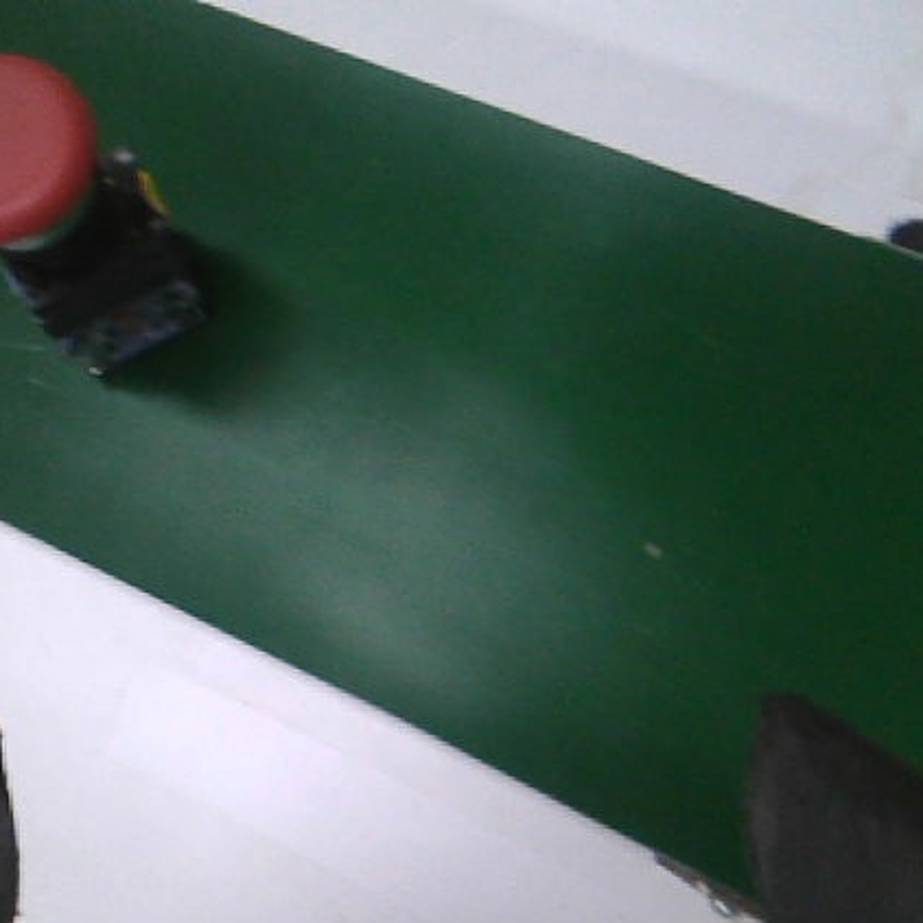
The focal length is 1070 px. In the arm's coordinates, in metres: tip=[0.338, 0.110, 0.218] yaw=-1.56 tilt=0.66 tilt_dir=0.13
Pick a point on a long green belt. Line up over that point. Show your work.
Long green belt: pixel (554, 442)
Spot straight below the gripper: (459, 817)
Gap right in the picture ≈ 0.028 m
Gap up in the picture ≈ 0.084 m
Picture right, in the arm's axes = (cos(yaw), sin(yaw)) = (cos(-1.56), sin(-1.56)) = (0.011, -1.000)
Picture up, in the arm's axes = (-sin(yaw), cos(yaw)) = (1.000, 0.011)
Move = gap right × picture right + gap up × picture up = 0.028 × (0.011, -1.000) + 0.084 × (1.000, 0.011) = (0.084, -0.027) m
Target = tip + move = (0.338, 0.110) + (0.084, -0.027) = (0.422, 0.083) m
Distance to move = √(0.084² + (-0.027)²) = 0.088 m
Lined up to begin with (within 0.02 m)? 0.088 ≥ 0.02, so no
